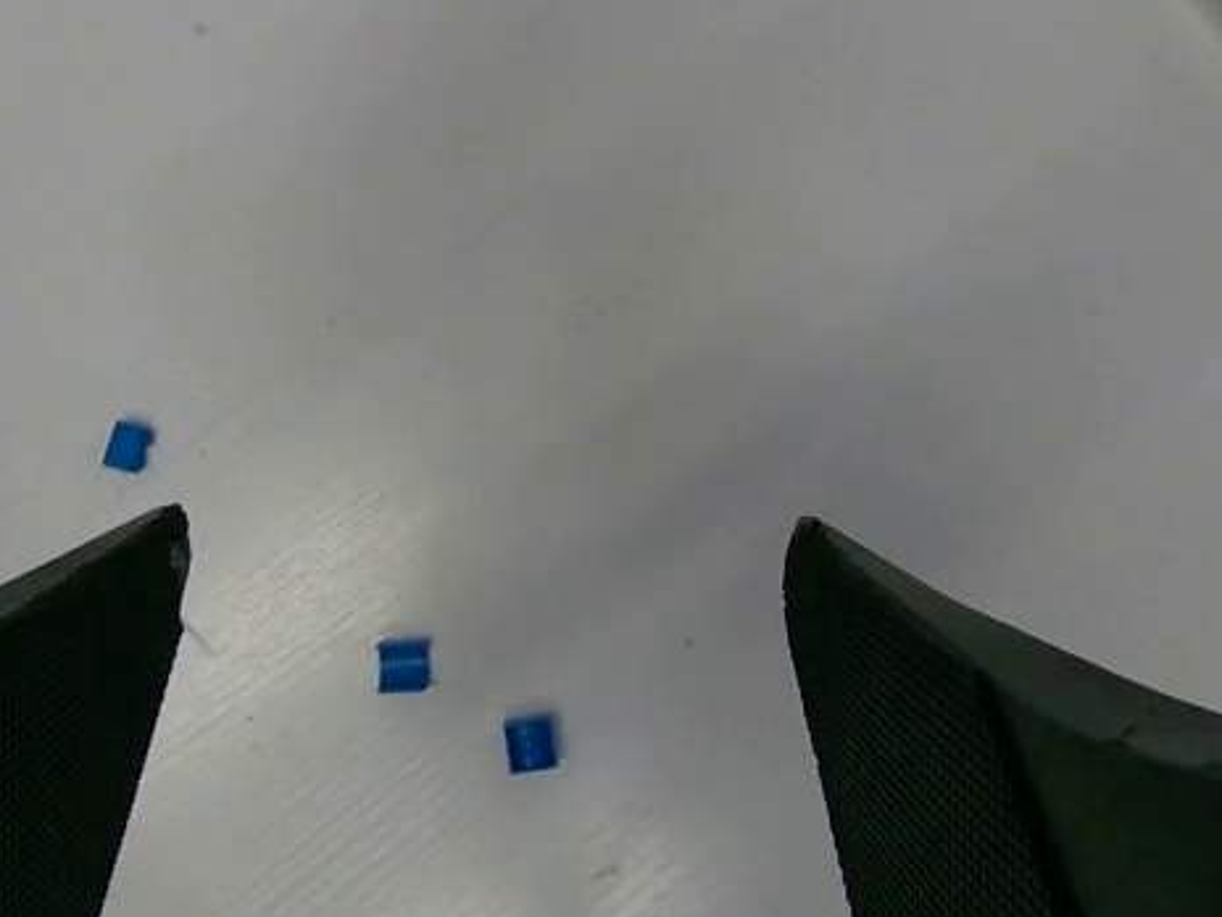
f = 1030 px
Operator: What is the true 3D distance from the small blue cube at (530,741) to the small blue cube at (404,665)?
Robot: Roughly 1.8 in.
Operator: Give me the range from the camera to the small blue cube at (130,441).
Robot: It's about 13.3 in away.
